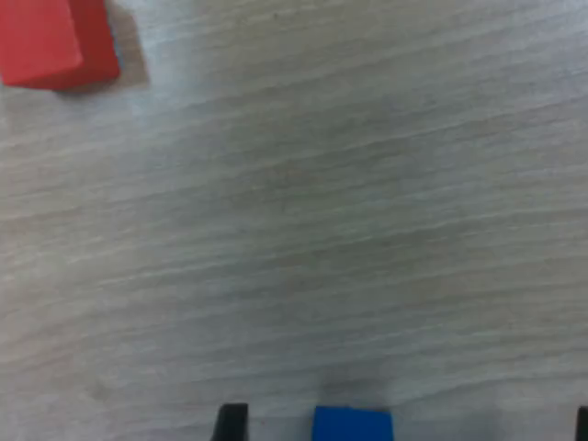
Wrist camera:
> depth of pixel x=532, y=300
0.177 metres.
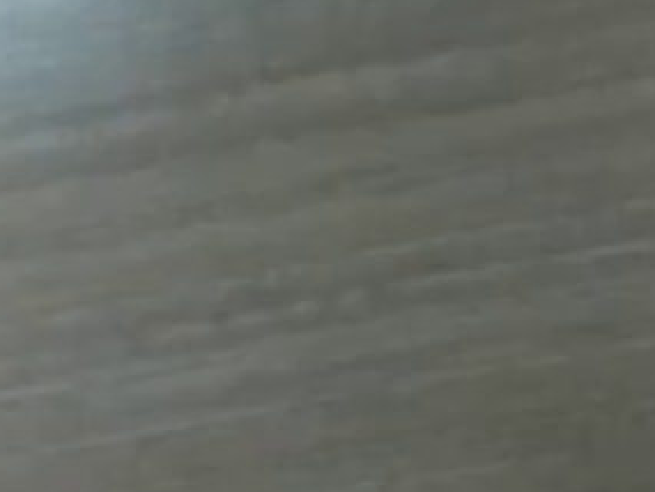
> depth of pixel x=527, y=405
0.168 metres.
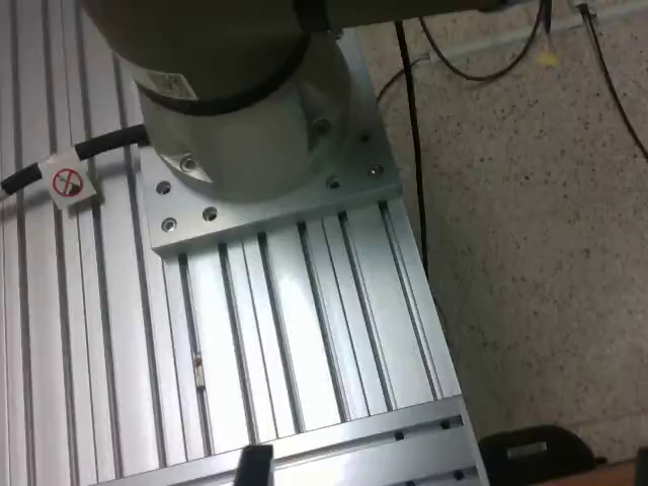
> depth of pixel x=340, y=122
0.416 metres.
